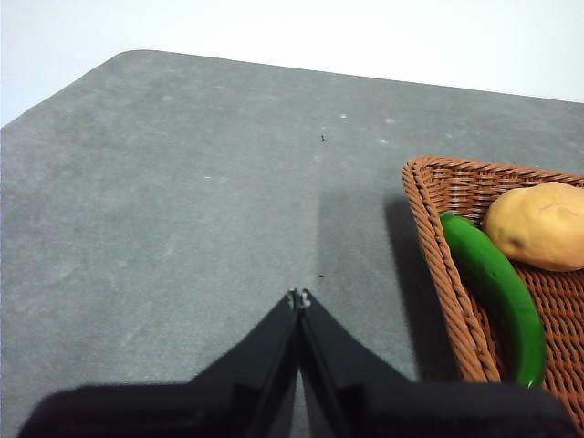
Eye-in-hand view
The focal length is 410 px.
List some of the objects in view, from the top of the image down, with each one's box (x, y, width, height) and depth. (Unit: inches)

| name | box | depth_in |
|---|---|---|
| brown wicker basket | [402, 156, 182, 277] | 13.6 |
| yellow potato | [483, 182, 101, 89] | 11.4 |
| green cucumber | [440, 213, 107, 174] | 10.9 |

